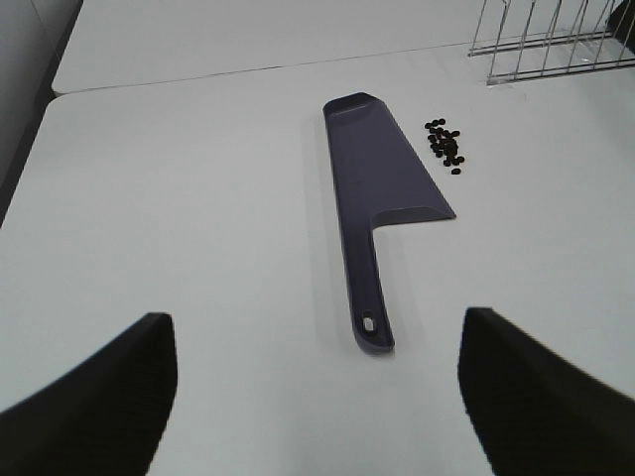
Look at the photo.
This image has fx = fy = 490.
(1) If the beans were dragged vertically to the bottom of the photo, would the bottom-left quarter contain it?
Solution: no
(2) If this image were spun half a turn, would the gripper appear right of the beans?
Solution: yes
